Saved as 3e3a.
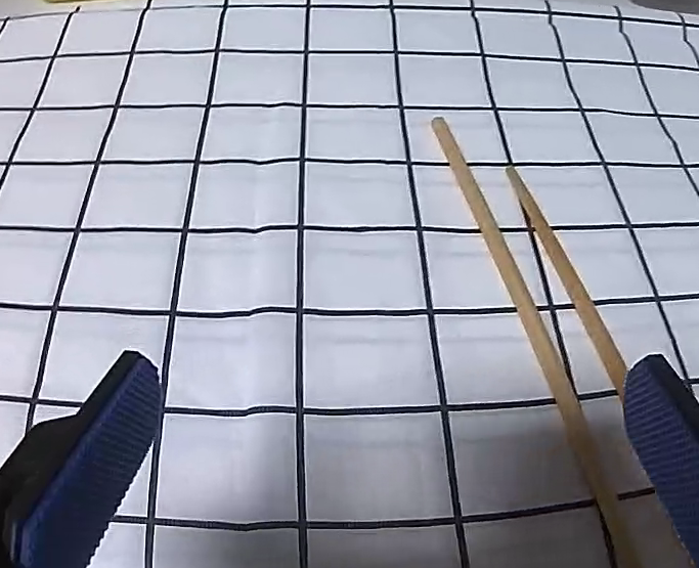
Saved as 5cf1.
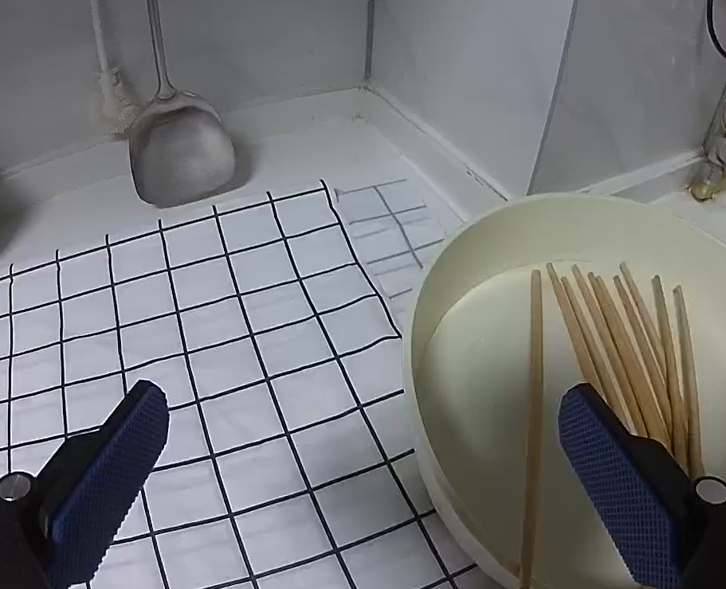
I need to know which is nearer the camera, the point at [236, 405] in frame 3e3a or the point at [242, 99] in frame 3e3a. The point at [236, 405] in frame 3e3a
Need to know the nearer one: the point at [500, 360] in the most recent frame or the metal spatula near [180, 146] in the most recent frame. The point at [500, 360] in the most recent frame
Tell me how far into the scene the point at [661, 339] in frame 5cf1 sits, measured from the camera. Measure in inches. Around 12.0 inches
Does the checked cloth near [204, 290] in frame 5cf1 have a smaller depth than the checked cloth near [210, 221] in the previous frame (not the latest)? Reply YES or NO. NO
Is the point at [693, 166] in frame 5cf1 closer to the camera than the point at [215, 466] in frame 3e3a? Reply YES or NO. NO
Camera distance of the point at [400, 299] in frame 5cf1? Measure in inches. Around 14.0 inches
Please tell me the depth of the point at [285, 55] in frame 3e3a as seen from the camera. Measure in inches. Around 12.2 inches
